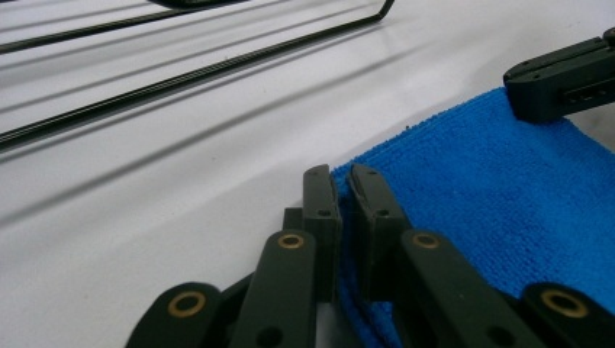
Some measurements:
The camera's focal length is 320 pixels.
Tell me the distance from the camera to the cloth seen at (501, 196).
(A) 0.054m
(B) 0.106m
(B) 0.106m
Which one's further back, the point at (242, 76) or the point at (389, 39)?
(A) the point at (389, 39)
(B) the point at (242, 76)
(A) the point at (389, 39)
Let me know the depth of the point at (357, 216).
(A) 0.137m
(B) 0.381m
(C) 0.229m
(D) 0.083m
(D) 0.083m
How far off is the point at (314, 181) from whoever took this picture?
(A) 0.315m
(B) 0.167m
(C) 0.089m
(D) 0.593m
(C) 0.089m
